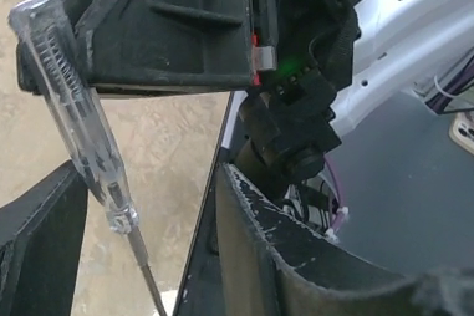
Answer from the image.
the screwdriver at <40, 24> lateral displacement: left: 2 cm
